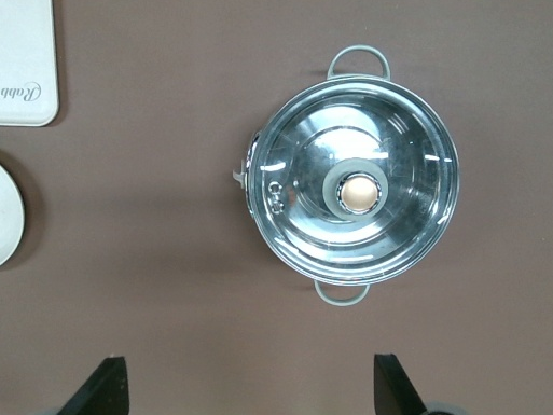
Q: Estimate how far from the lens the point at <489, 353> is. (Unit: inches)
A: 25.6
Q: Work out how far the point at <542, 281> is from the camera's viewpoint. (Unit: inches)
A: 24.6
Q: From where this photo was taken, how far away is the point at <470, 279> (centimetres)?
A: 63.0
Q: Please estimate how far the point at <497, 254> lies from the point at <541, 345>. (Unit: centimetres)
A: 16.9
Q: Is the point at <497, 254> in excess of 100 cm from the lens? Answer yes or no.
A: no
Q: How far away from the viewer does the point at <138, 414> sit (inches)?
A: 27.3
